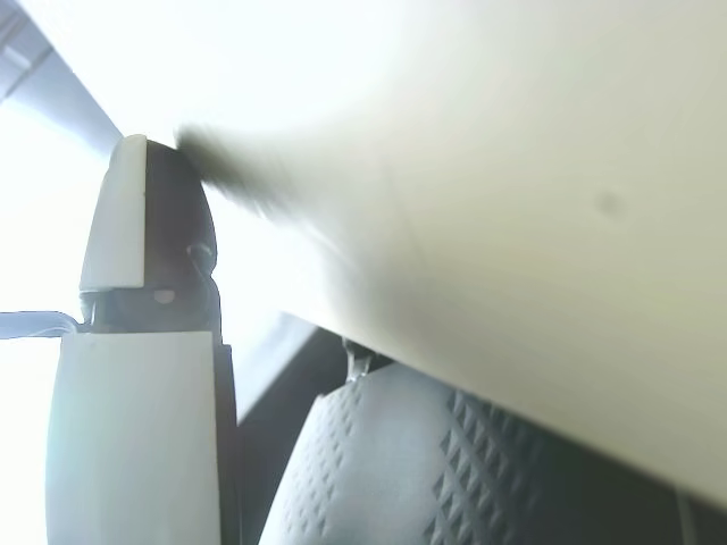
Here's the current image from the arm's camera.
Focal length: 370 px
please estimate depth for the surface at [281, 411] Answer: 42.7 centimetres
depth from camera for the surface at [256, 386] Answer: 41.7 centimetres
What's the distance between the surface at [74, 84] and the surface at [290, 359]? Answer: 32.4 centimetres
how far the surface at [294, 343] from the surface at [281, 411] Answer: 8.6 centimetres
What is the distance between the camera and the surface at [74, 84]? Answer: 32.7 centimetres
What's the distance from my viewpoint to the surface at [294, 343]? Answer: 40.6 centimetres
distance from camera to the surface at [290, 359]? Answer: 40.9 centimetres
